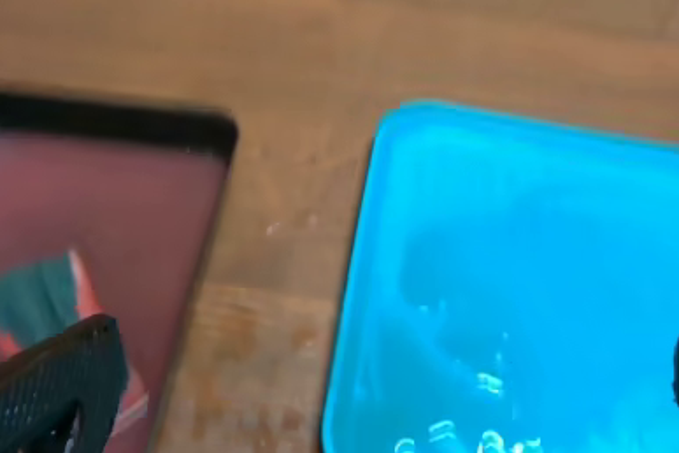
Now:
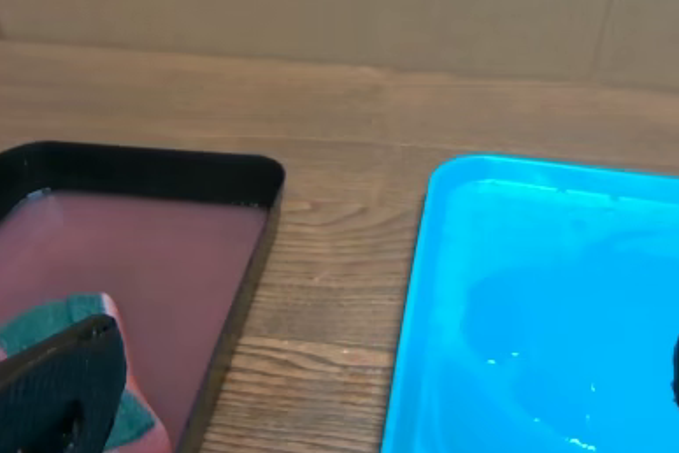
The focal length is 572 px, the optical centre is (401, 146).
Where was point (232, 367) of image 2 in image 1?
[196, 314]
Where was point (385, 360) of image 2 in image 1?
[331, 308]
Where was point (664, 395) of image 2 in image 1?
[563, 342]
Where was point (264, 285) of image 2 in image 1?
[220, 237]
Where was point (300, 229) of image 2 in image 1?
[254, 176]
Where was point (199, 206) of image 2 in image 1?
[153, 150]
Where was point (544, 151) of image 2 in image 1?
[486, 98]
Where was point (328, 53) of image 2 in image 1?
out of view
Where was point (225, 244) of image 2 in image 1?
[182, 193]
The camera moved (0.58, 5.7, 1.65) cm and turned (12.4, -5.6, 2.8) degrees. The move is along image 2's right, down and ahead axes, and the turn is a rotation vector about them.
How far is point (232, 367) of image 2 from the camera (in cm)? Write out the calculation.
Match in image 1: (196, 314)
Lens distortion: small
Corrected for the turn = (196, 314) rotated by (-12.4, 5.6, -2.8) degrees = (253, 462)
Shift in y = 462 - 367 = 95 px
Pixels from centre = 462 - 146 = 316 px
Depth = (focal length * move down - pixels from centre * move ahead) / shift = (572 * 5.7 - 316 * 1.65) / 95 = (3260.4 - 521.4) / 95 = 2739 / 95 = 28.8 cm
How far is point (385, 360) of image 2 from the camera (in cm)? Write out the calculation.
Match in image 1: (331, 308)
Lens distortion: small
Corrected for the turn = (331, 308) rotated by (-12.4, 5.6, -2.8) degrees = (395, 453)
Shift in y = 453 - 360 = 93 px
Pixels from centre = 453 - 146 = 307 px
Depth = (focal length * move down - pixels from centre * move ahead) / shift = (572 * 5.7 - 307 * 1.65) / 93 = (3260.4 - 506.55) / 93 = 2753.85 / 93 = 29.6 cm
